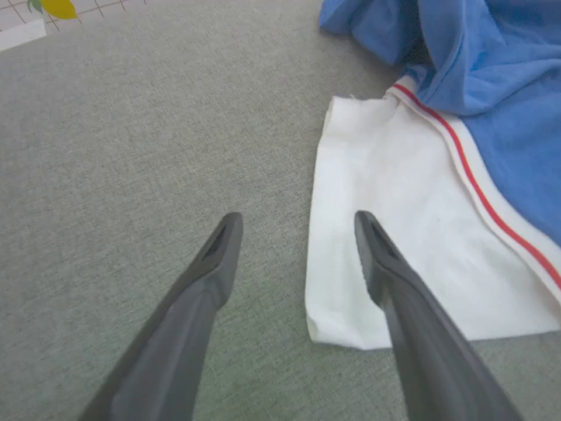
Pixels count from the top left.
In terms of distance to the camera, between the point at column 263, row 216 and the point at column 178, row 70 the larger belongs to the point at column 178, row 70.
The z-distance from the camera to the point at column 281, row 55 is twenty centimetres.
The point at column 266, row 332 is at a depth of thirteen centimetres.
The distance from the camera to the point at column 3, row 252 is fourteen centimetres.
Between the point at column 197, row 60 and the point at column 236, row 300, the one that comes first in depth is the point at column 236, row 300.
